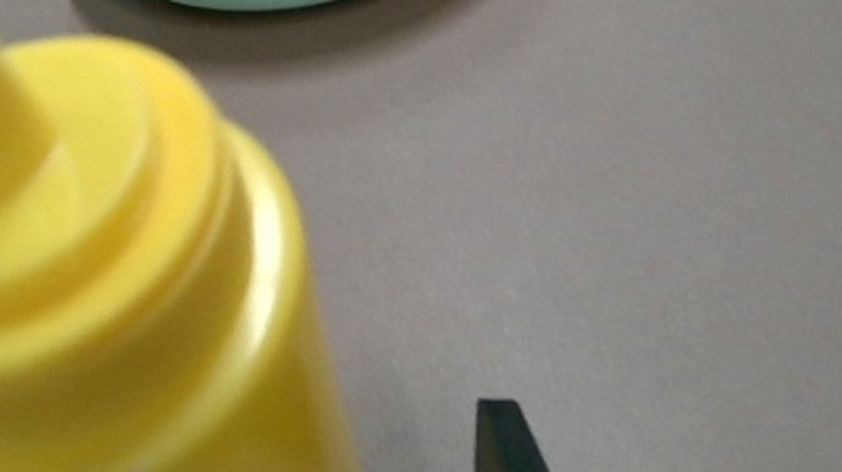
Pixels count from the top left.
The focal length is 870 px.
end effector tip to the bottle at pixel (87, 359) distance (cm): 10.6
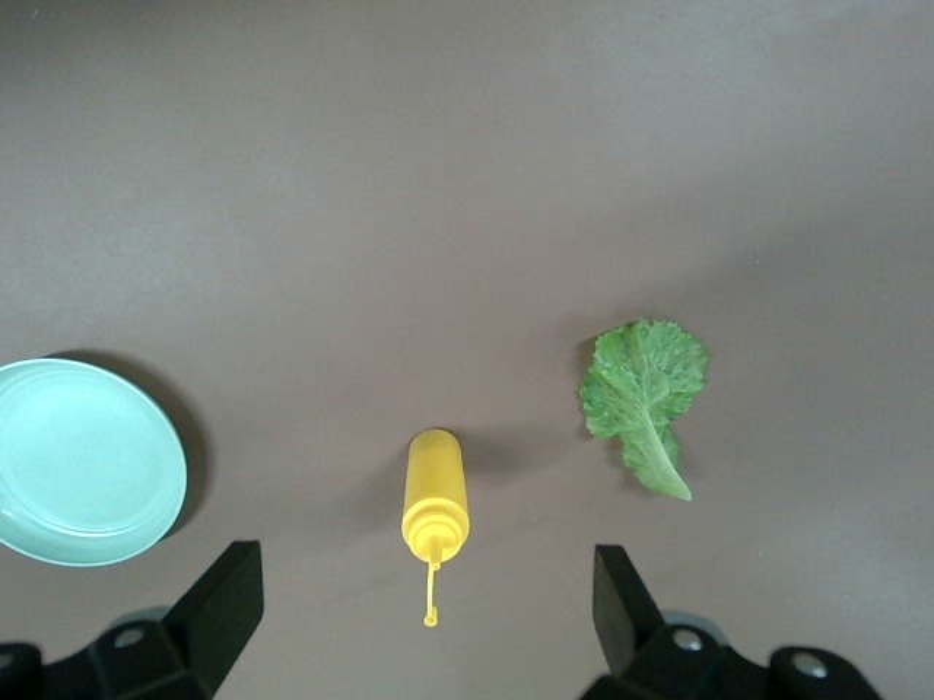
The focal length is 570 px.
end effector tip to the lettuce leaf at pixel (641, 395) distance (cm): 37.4
